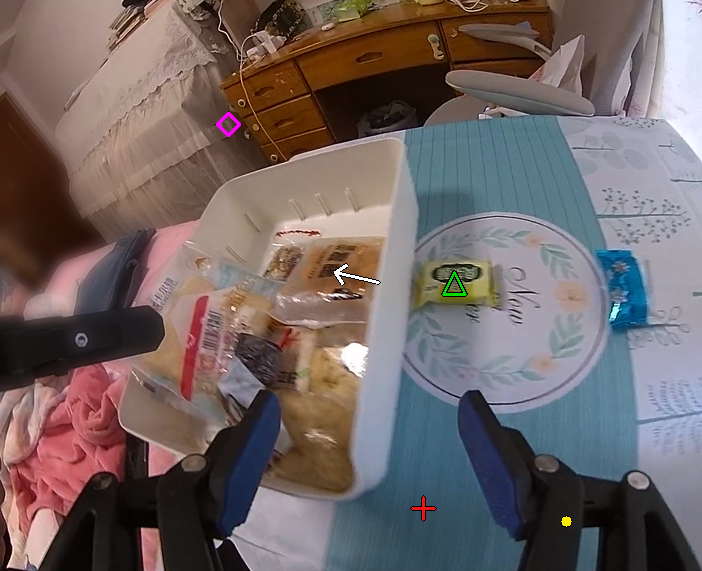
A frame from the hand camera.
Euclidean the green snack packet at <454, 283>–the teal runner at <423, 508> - 7.2 in
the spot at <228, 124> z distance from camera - 49.9 in
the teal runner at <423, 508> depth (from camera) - 7.9 in
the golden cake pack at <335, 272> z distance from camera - 11.1 in
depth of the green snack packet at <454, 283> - 11.0 in
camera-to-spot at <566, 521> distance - 1.9 in
